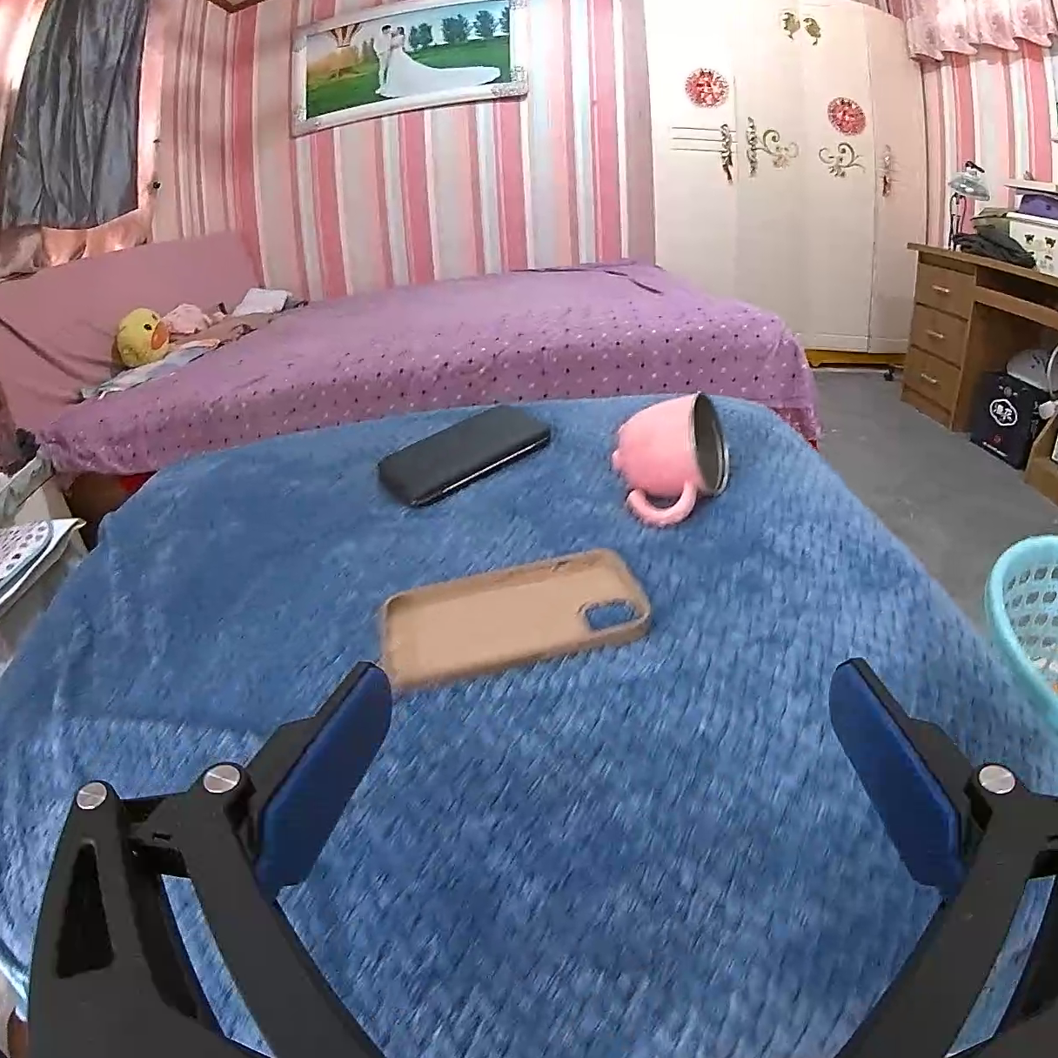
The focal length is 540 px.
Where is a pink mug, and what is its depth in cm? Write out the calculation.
Location: (672, 451)
Endpoints: (651, 405), (692, 509)
Size in the image = sqrt((692 - 651)^2 + (509 - 405)^2) = 112 px
Physical size: about 8.3 cm
Distance from the camera = focal length * physical size / size in the image = 540 * 8.3 / 112 = 40.0 cm
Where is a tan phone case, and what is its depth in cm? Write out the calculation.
Location: (508, 617)
Endpoints: (381, 646), (641, 589)
Size in the image = sqrt((641 - 381)^2 + (646 - 589)^2) = 266 px
Physical size: about 15.3 cm
Distance from the camera = focal length * physical size / size in the image = 540 * 15.3 / 266 = 31.1 cm
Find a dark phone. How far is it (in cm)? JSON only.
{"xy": [474, 448], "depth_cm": 46.0}
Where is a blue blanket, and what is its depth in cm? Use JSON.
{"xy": [629, 864], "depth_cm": 17.6}
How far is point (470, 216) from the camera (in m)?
2.53
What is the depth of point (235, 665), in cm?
26.1
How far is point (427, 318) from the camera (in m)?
1.35
